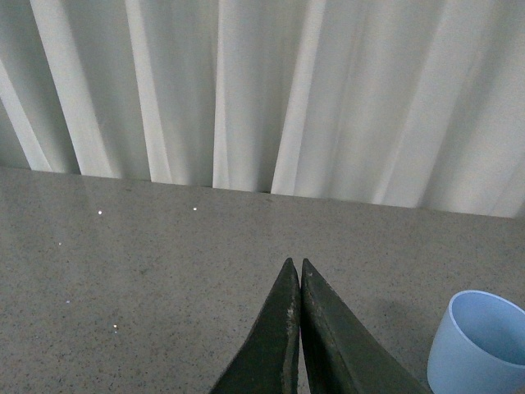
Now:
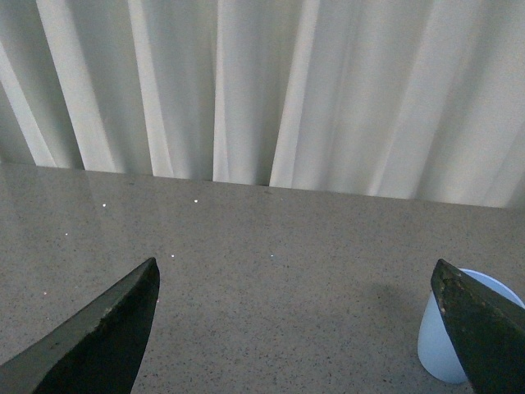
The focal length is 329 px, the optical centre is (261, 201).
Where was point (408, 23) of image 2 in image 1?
[417, 26]
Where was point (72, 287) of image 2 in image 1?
[64, 302]
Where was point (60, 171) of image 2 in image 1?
[55, 176]
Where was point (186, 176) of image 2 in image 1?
[185, 182]
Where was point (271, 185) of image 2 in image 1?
[273, 192]
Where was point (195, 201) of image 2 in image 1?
[194, 209]
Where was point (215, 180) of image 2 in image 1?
[215, 186]
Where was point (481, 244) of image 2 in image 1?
[492, 256]
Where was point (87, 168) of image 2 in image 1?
[83, 173]
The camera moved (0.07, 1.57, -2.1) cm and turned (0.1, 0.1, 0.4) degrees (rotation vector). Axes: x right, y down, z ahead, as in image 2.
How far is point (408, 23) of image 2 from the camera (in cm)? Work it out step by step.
In image 1: (417, 26)
Lens distortion: small
With the camera's turn undone = (417, 26) rotated by (-0.1, -0.1, -0.4) degrees = (415, 26)
Disparity in x = 415 - 408 = 7 px, too small to triangulate
Estimated depth ≈ 49.0 cm
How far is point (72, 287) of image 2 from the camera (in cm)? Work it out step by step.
In image 1: (64, 302)
Lens distortion: small
With the camera's turn undone = (64, 302) rotated by (-0.1, -0.1, -0.4) degrees = (64, 304)
Disparity in y = 304 - 287 = 17 px
Pixels from centre = 304 - 201 = 103 px
Depth = (focal length × move down - pixels from centre × move ahead) / disparity = (329 × 1.57 - 103 × (-2.1)) / 17 = (516.53 - (-216.3)) / 17 = 732.83 / 17 = 43.1 cm
